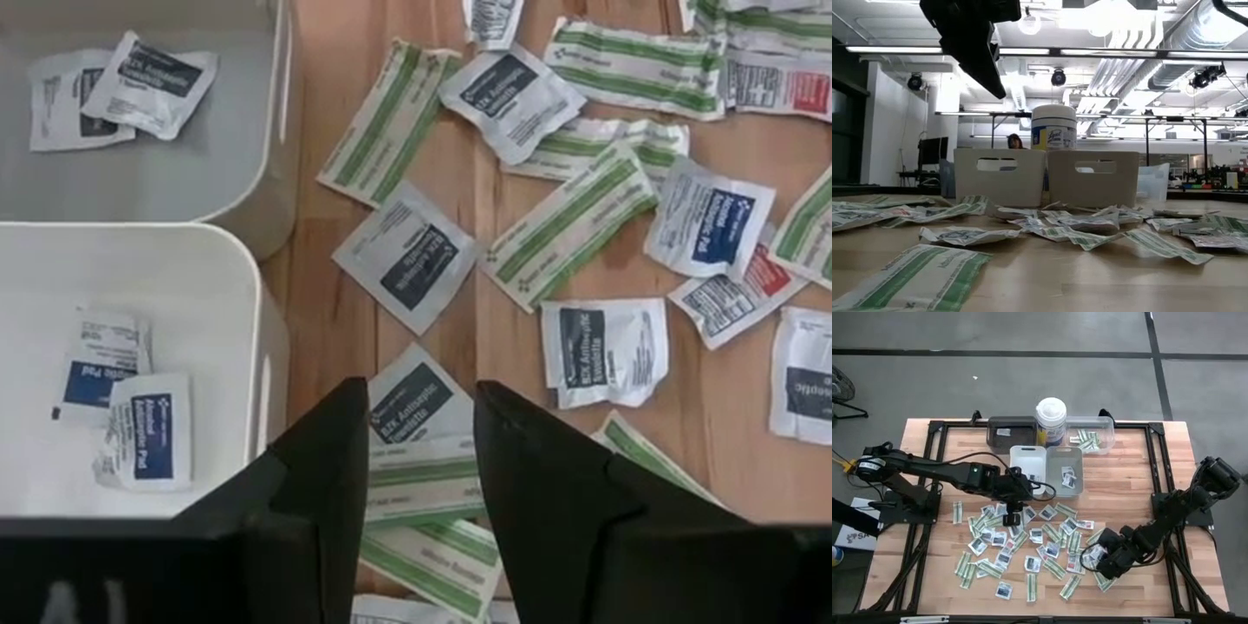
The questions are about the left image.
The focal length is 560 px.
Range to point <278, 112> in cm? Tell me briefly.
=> Roughly 20.4 cm.
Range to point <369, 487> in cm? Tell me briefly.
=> Roughly 23.2 cm.
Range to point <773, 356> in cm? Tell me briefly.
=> Roughly 25.4 cm.
